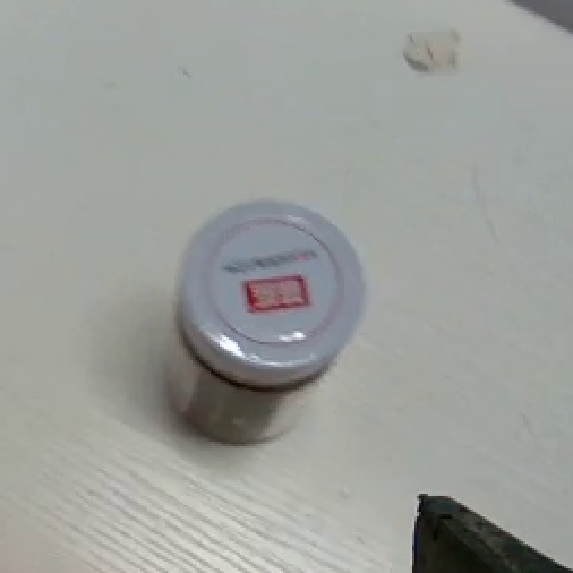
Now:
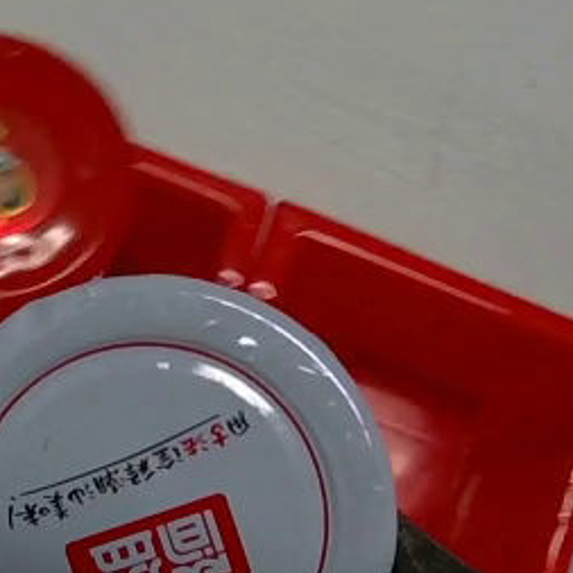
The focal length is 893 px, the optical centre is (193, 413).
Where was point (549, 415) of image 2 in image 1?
out of view
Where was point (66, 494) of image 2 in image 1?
moved
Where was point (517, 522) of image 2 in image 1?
out of view
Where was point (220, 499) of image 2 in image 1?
moved
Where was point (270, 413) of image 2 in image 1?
moved
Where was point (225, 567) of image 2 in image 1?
moved
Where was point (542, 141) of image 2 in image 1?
out of view
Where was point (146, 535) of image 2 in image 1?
moved
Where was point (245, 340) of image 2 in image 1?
moved
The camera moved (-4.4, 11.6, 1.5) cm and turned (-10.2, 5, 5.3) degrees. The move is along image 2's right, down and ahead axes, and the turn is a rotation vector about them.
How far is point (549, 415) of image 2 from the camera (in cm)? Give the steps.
In image 1: out of view, so can't triangulate
Estimated depth ≈ 28.7 cm
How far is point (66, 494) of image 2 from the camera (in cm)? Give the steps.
In image 1: it moved, so can't triangulate
Estimated depth ≈ 10.9 cm
